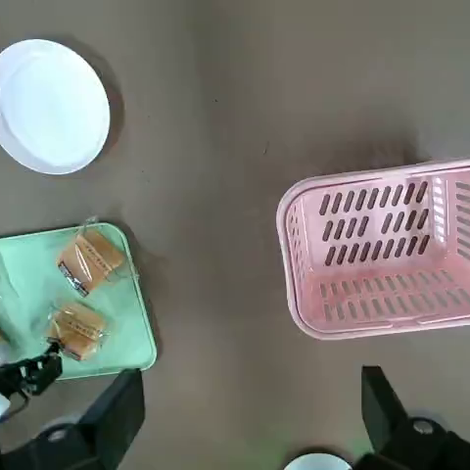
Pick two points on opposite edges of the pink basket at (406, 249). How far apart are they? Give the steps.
Physical size ≈ 19.6 cm
Edge pixels: (396, 169), (415, 330)
Apparent size = sqrt((415 - 396)^2 + (330 - 169)^2) = 162 px
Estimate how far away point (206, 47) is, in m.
0.53
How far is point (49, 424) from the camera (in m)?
0.71
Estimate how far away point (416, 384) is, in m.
0.65
